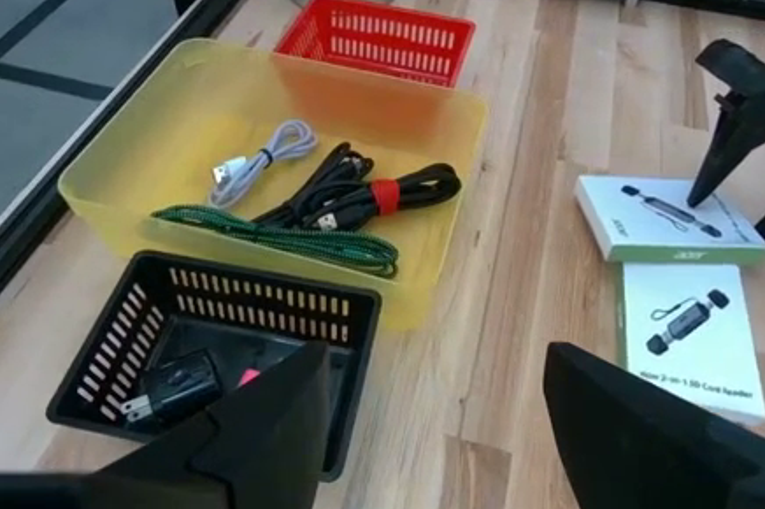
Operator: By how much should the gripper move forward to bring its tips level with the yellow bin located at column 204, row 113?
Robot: About 15.9 inches.
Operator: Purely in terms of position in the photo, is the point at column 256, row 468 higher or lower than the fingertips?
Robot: The point at column 256, row 468 is lower in the photo.
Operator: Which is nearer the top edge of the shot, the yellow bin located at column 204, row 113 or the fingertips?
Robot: The yellow bin located at column 204, row 113 is nearer the top of the shot than the fingertips.
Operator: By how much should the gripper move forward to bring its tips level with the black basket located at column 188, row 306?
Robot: About 9.4 inches.
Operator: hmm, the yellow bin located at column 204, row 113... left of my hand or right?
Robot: For the yellow bin located at column 204, row 113, it's left.
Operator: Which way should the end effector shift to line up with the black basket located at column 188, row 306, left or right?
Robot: The answer is left.
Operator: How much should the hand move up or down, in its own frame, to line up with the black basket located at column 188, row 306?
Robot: Move 3.6 inches down.
